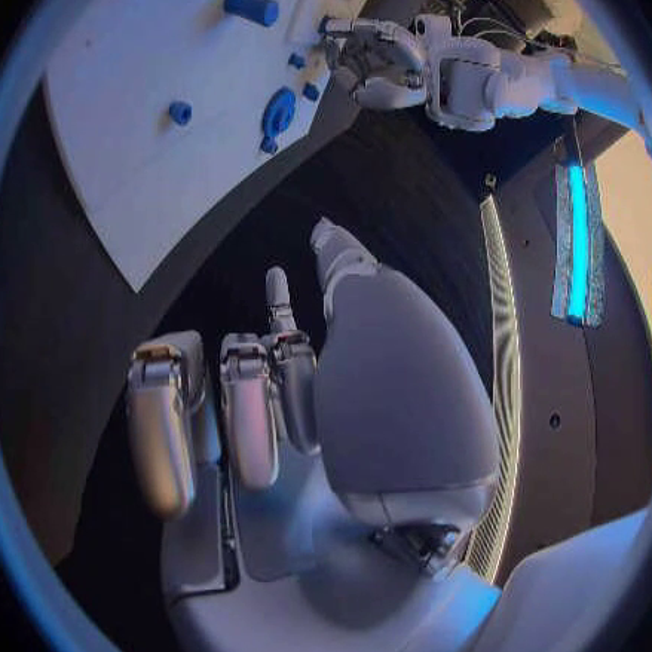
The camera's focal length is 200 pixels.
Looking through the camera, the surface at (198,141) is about 13.4 cm away.
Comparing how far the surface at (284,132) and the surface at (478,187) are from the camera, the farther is the surface at (478,187).
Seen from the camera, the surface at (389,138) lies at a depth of 131.8 cm.
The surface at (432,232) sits 115.4 cm from the camera.
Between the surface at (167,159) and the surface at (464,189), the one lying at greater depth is the surface at (464,189).
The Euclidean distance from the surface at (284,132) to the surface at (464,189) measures 244.4 cm.
